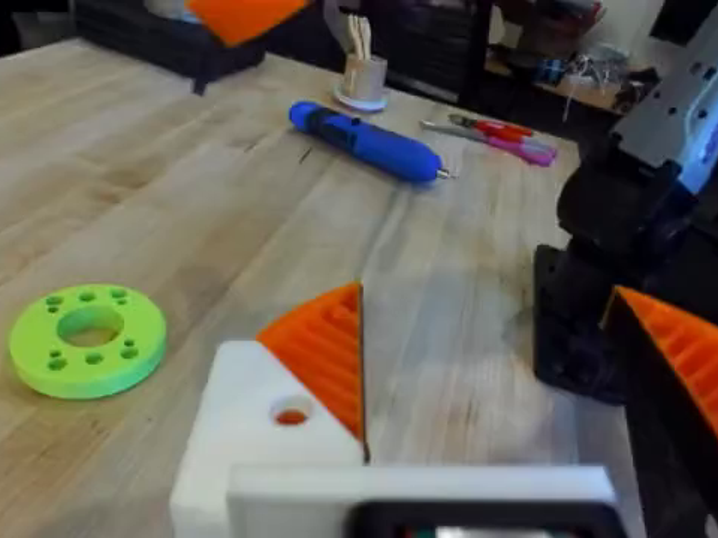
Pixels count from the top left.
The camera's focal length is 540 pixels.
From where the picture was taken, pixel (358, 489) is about 86 mm away.
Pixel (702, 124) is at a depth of 360 mm.
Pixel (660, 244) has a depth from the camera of 387 mm.
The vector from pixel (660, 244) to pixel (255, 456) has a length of 376 mm.
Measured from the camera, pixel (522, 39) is 1729 mm away.
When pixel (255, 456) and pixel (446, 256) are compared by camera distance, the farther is pixel (446, 256).
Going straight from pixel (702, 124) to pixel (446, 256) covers 236 mm.
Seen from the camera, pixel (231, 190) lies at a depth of 548 mm.
